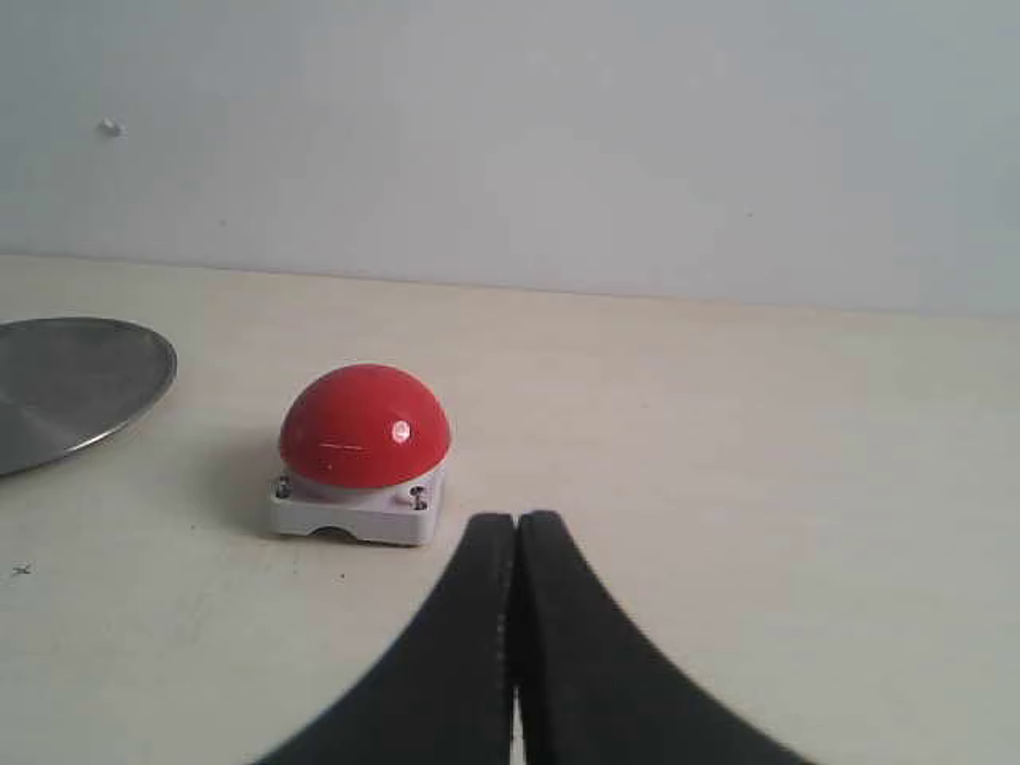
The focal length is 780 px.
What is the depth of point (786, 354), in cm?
61.7
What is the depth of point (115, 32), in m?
0.65
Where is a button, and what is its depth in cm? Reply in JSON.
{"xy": [365, 448], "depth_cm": 38.6}
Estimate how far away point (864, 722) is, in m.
0.33
